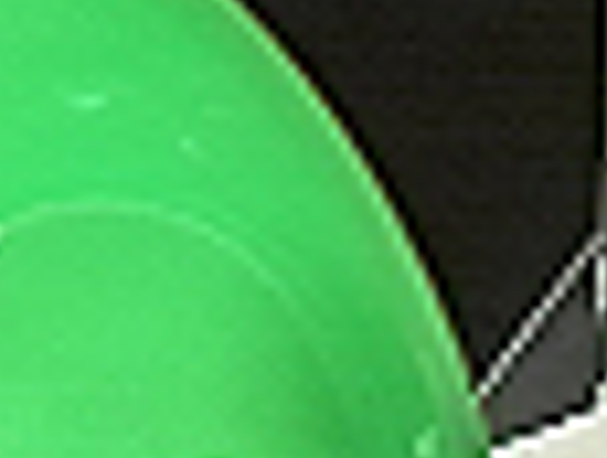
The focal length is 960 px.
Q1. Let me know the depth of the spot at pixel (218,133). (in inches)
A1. 5.7 in

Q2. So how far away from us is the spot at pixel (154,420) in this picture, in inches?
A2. 6.7 in

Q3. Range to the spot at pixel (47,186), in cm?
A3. 17.4 cm

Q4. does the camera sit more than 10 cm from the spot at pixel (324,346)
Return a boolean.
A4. True

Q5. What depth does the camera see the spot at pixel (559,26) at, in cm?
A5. 41.2 cm

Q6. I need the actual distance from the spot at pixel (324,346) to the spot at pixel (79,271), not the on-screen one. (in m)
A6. 0.051 m

